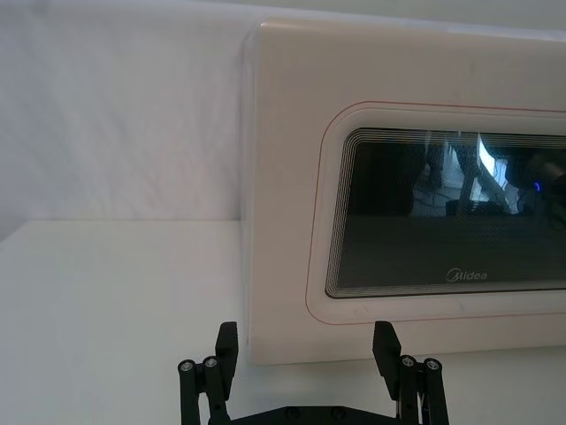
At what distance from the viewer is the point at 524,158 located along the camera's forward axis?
0.762ft

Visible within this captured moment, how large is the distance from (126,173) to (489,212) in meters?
0.452

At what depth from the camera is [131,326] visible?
0.336m

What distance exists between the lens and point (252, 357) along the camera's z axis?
275 millimetres

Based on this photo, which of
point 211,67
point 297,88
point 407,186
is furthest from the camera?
point 211,67

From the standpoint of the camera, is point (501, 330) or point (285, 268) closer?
point (285, 268)

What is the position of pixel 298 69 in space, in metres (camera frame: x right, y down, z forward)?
(0.007, -0.075, 0.183)

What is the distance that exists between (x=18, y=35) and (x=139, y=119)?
15.5 centimetres

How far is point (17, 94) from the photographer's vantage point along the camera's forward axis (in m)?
0.432

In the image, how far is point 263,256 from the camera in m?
0.231

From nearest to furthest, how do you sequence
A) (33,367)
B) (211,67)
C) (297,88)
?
(297,88) < (33,367) < (211,67)

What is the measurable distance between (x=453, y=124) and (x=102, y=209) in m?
0.483

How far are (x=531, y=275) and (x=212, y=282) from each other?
12.32 inches

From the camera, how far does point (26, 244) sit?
0.441 metres

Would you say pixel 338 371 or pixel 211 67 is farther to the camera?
pixel 211 67

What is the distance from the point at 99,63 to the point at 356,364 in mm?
452

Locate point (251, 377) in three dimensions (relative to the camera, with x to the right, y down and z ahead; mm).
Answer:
(-29, 140, 298)

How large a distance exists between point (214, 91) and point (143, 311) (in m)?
0.289

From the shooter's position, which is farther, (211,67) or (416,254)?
(211,67)

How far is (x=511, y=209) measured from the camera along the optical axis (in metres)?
0.251

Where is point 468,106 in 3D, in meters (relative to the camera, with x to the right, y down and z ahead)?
(0.108, -0.063, 0.206)

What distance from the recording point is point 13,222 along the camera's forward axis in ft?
1.641

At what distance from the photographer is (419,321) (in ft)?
0.924
